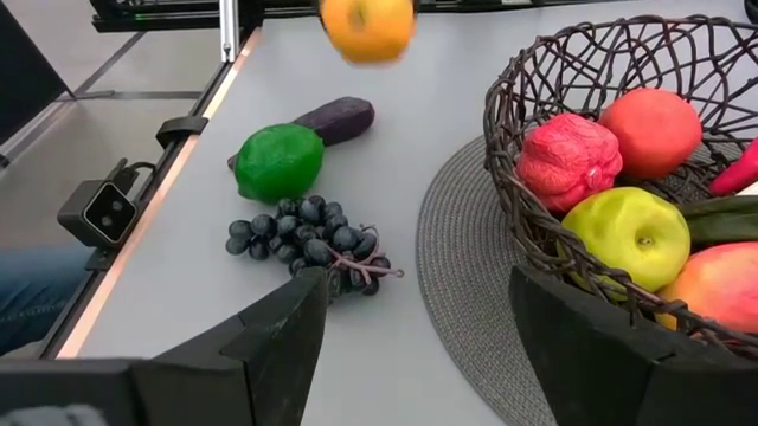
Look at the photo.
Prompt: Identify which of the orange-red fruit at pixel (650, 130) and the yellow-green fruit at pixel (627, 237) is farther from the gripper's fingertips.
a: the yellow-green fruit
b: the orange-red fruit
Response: b

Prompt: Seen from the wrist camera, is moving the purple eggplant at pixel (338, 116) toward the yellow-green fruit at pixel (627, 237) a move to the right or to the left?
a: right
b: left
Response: a

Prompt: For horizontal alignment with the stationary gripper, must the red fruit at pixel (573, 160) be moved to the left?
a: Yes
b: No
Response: a

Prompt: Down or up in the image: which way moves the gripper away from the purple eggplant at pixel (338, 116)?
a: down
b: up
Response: a

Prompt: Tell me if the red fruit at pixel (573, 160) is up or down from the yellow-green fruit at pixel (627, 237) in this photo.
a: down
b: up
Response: b

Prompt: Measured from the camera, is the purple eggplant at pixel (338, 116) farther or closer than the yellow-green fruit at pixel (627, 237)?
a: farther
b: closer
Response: a

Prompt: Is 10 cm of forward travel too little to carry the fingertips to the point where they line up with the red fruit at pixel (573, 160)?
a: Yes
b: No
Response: a

